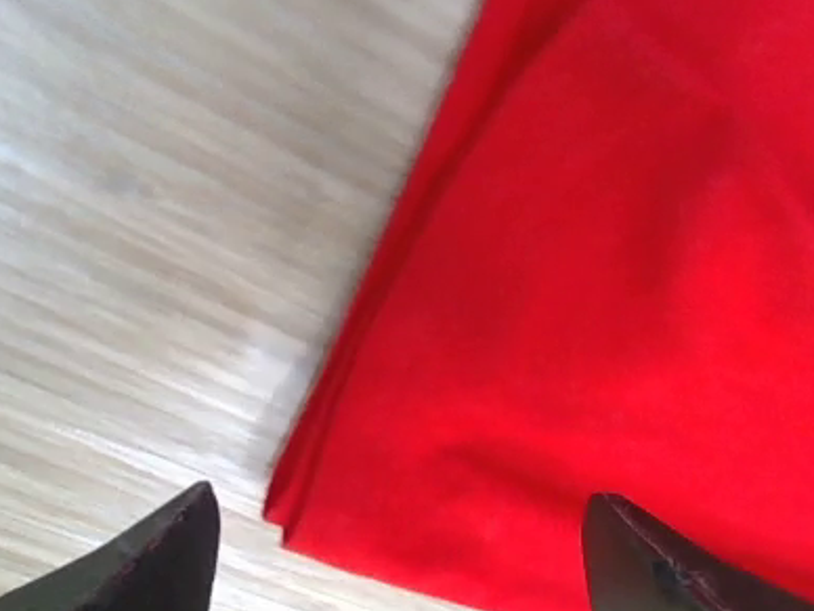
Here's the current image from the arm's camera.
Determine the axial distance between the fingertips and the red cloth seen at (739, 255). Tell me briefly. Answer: Roughly 5.9cm.
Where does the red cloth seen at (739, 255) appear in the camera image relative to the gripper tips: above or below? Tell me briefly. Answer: In the camera image, the red cloth seen at (739, 255) is above the gripper tips.
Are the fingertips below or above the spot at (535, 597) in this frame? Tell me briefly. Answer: The fingertips appear above the spot at (535, 597) in the frame.
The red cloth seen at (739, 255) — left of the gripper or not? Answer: No
